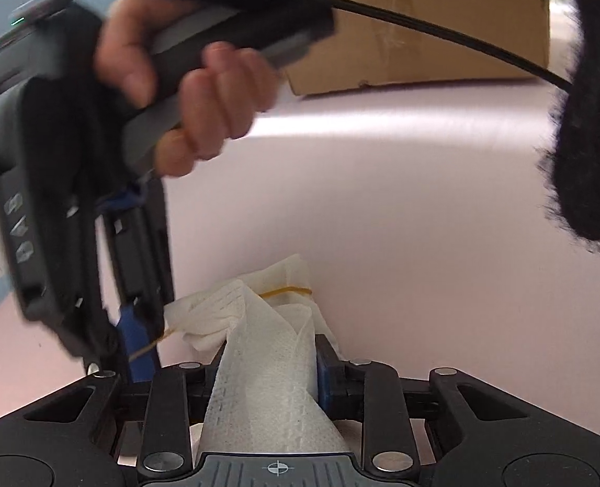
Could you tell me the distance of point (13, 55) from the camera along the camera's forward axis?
0.12 meters

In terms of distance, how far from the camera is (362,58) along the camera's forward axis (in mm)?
392

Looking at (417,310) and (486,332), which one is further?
(417,310)

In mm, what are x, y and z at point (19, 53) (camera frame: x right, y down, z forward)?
(-123, -86, 124)

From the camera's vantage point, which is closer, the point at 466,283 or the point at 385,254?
the point at 466,283

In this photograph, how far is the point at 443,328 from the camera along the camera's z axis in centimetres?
16.0

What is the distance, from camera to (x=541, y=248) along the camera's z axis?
0.573 ft

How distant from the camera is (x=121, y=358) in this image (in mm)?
143

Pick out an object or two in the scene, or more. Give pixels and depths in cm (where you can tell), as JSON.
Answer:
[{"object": "yellow rubber band", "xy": [283, 290]}, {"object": "pink table", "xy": [436, 232], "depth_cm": 21.1}, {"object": "white non-woven shopping bag", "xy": [263, 336]}]

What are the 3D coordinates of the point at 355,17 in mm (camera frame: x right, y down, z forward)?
(61, -238, 360)

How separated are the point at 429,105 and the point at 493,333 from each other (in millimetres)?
269

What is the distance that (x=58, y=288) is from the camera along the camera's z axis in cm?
11.4

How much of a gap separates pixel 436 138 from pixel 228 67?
0.21m

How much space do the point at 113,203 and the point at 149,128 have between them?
0.136 ft

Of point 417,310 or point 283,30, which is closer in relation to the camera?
point 283,30

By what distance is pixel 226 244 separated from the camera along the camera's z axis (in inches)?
10.39

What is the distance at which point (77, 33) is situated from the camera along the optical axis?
130mm

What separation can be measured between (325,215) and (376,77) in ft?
0.76
